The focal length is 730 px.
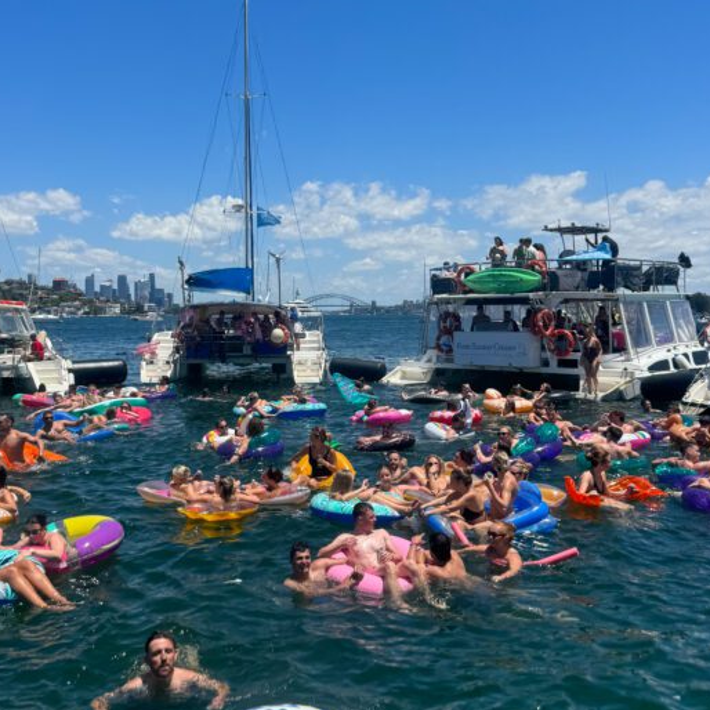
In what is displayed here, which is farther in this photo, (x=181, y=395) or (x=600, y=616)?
(x=181, y=395)

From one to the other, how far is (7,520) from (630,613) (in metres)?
9.01

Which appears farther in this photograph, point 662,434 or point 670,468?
point 662,434

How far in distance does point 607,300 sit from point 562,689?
770 inches

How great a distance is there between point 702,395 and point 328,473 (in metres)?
13.5

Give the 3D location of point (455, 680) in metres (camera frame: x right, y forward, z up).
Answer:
(0.92, 6.92, -3.00)

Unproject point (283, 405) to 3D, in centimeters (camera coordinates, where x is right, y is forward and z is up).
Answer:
(-211, 2168, -149)

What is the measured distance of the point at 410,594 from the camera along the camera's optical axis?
339 inches

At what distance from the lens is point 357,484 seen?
13.9m

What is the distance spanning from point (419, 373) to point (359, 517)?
17982mm

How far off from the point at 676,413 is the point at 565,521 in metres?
6.70

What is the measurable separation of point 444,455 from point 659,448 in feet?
15.9

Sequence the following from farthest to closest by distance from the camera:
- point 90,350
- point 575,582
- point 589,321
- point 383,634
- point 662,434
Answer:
1. point 90,350
2. point 589,321
3. point 662,434
4. point 575,582
5. point 383,634

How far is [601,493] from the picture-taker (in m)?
12.2

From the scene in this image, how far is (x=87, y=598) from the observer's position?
869 cm

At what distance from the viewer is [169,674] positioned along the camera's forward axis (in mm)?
6417

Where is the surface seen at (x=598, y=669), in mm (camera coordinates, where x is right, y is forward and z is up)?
(2292, 7120, -2959)

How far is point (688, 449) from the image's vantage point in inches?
547

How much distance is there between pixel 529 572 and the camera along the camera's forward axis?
31.0 ft

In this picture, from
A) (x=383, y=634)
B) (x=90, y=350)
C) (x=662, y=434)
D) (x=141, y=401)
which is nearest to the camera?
(x=383, y=634)

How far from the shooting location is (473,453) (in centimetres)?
1410

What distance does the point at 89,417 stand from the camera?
1957cm

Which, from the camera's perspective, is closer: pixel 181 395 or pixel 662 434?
pixel 662 434
